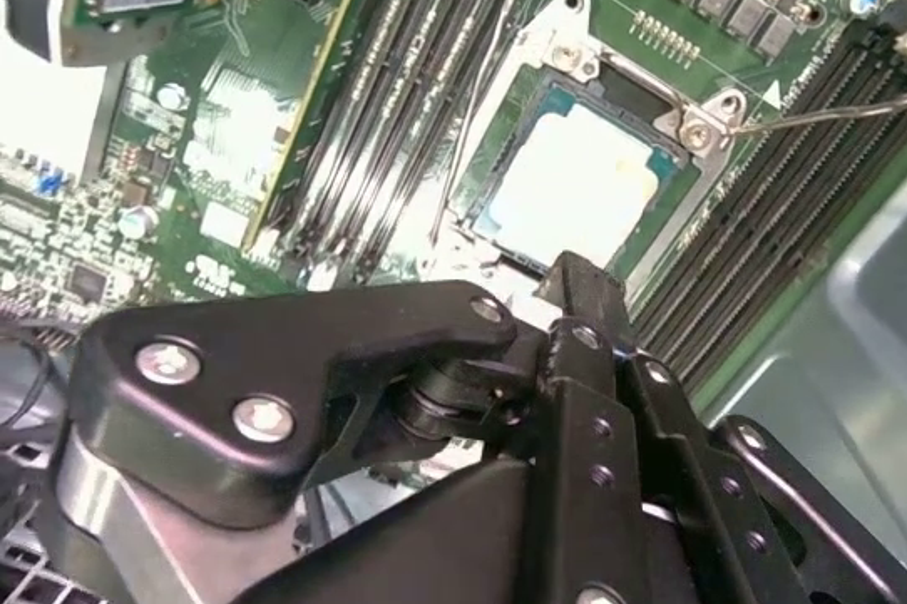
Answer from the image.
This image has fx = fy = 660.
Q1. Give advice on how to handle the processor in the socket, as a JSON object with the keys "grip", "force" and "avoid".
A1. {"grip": "hold it by opposite edges", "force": "gentle", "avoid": "touching the contacts underneath or bending the socket pins"}

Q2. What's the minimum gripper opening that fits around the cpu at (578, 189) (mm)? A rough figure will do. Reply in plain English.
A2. Around 44 millimetres, I'd say.

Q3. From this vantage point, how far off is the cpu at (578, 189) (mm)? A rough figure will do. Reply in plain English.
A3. About 209 millimetres from the camera.

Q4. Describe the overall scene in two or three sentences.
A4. A black mechanical gripper reaches over a green circuit board covered in electronic components. A square processor with a bright metal top sits in a socket near the upper middle, with rows of long, dark memory slots on both sides. Part of a grey metal surface shows at the right.

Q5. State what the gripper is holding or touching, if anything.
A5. The gripper's fingertips are right by the lower edge of the processor socket, but it isn't clear whether they are touching anything.

